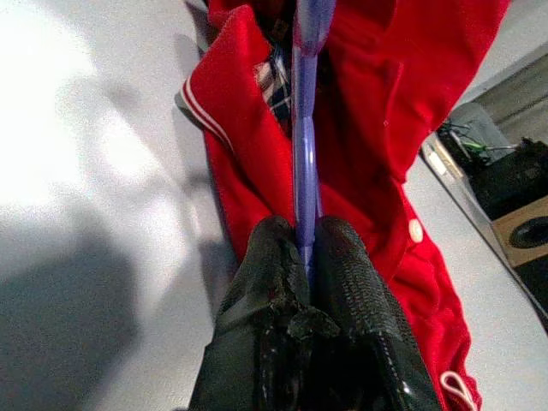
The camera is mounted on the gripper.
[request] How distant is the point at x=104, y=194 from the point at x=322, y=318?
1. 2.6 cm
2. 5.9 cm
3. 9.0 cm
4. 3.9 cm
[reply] 3.
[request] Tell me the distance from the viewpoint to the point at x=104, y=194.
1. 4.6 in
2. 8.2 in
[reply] 1.
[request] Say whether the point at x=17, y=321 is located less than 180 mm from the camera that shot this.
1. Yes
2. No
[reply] 1.
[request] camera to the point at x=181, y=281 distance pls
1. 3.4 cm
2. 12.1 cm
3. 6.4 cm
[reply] 2.
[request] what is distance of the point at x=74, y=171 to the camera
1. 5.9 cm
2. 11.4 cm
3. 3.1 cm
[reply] 2.
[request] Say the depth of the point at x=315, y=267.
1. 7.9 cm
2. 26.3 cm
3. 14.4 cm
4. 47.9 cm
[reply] 1.
